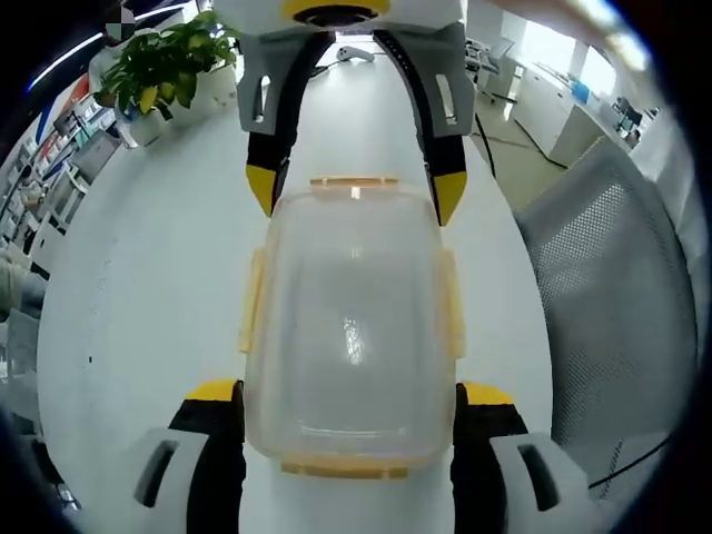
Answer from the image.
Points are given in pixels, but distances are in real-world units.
| point (386, 152)–point (326, 117) distance | 149 mm. |
| straight-line distance point (190, 338) to point (208, 117) | 547 mm. |
| camera range to point (507, 280) | 199 mm. |
| farthest of point (208, 117) and point (386, 152) | Point (208, 117). |
| point (190, 338) depth | 185 mm. |
| point (523, 127) to point (507, 280) dist | 2913 mm. |
| depth diff point (493, 101) - point (523, 127) | 268 mm. |
| camera depth of point (326, 117) | 334 mm. |
